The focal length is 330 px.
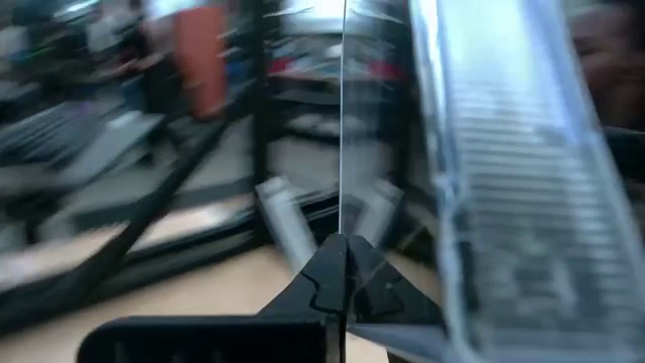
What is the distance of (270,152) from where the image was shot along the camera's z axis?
1.607 feet

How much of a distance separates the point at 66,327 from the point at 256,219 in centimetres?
27.1

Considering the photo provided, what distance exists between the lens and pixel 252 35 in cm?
44.0

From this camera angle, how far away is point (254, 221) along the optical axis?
54.1cm

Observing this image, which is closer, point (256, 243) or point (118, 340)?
point (118, 340)

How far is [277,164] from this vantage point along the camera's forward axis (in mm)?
499

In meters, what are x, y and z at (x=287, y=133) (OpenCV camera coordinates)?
(-0.057, -0.078, 0.497)

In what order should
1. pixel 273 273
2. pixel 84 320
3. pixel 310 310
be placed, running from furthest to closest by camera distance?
pixel 273 273
pixel 84 320
pixel 310 310

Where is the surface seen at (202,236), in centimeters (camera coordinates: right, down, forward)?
(-18.7, 7.9, 49.4)

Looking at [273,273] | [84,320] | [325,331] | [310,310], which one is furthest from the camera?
[273,273]

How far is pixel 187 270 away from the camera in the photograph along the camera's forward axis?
17.32 inches

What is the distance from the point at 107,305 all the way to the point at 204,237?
151mm

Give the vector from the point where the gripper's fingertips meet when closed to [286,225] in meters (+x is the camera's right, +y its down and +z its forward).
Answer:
(-0.068, 0.042, 0.382)

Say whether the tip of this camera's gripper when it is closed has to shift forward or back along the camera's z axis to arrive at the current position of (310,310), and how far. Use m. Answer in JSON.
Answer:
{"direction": "back", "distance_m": 0.050}

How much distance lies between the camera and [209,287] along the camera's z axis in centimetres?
41.5

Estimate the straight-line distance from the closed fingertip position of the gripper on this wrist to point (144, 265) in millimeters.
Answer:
398

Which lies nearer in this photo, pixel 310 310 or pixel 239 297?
pixel 310 310

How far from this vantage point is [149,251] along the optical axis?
1.439ft

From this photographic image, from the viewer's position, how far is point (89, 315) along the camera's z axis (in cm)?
35.2

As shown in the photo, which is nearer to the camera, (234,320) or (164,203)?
(234,320)

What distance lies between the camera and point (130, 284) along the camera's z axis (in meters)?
0.388

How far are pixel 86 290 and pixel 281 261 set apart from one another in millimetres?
238

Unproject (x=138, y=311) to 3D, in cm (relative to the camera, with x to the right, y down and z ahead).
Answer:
(-21.2, 14.3, 36.6)

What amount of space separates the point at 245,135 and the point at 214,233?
0.524 ft

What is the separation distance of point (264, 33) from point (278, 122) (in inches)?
4.73

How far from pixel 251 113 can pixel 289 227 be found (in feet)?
0.578
